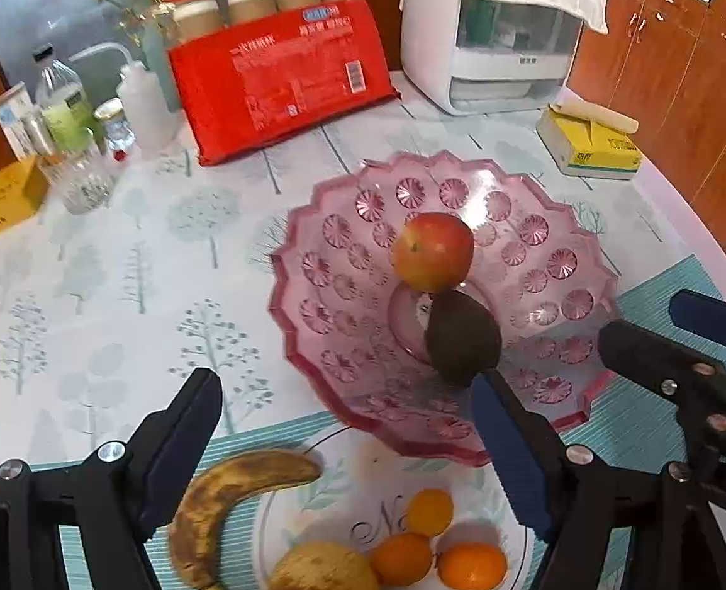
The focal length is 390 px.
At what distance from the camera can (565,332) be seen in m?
0.286

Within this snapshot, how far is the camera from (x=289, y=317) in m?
0.251

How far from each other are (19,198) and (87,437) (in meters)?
0.363

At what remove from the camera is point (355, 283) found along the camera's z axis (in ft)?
1.066

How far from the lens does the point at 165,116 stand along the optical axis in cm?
44.4

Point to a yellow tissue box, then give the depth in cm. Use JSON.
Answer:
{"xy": [589, 143], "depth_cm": 41.5}

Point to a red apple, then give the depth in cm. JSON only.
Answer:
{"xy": [432, 251], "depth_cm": 30.0}

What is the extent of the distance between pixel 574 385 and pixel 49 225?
0.598 m

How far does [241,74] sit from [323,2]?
156mm

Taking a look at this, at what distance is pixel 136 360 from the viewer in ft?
0.971

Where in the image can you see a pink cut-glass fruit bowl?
[564, 225]

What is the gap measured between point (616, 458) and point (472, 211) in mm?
267

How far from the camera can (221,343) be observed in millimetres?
311

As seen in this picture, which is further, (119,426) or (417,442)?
(119,426)

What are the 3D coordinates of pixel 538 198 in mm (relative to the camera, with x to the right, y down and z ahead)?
(166, -89, 330)

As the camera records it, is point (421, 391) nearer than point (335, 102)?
Yes

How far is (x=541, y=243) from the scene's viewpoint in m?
0.329

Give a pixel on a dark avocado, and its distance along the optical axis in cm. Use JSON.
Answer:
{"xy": [462, 339], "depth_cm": 26.1}

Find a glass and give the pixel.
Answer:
[82, 162]

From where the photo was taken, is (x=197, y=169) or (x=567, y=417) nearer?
(x=567, y=417)

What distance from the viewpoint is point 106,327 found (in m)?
0.310

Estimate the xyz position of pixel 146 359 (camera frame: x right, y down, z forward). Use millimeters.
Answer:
(-187, 58, 297)

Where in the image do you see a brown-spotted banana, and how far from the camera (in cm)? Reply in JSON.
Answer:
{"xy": [218, 502], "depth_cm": 21.8}
